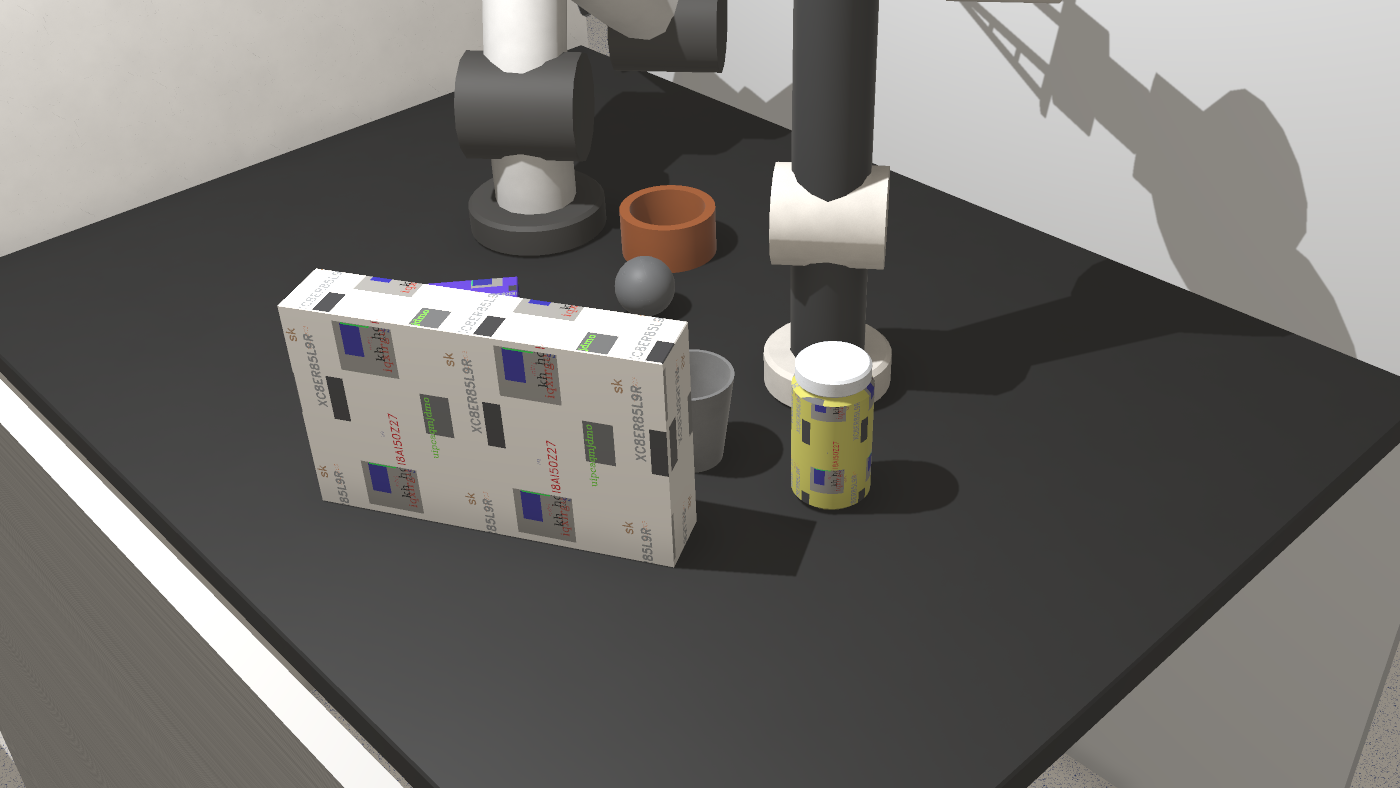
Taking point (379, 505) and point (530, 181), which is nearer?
point (379, 505)

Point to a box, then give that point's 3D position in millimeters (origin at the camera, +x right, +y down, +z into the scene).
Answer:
[497, 412], at (-146, 13, 1050)

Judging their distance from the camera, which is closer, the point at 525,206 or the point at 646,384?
the point at 646,384

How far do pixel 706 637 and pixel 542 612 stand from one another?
12.2cm

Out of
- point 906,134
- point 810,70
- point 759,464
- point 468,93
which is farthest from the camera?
point 906,134

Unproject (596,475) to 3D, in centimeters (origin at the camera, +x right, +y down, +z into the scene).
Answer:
(-7.5, 5.9, 105.5)

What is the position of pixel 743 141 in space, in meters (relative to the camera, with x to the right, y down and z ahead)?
(0.050, -0.291, 1.678)

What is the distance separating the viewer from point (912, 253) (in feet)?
4.775

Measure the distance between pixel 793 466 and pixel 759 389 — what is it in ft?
0.507

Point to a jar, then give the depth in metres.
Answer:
(832, 425), 1.079 metres

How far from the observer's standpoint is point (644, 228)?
1.416 meters

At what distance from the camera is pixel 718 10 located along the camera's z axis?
154.0cm

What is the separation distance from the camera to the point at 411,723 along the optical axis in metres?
0.967

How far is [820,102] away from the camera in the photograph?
1.105m

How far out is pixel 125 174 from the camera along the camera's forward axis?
156.8cm

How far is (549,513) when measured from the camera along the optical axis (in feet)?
3.583

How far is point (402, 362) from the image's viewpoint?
105.1 centimetres

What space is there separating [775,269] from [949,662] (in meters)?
0.546

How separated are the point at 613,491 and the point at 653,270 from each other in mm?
337
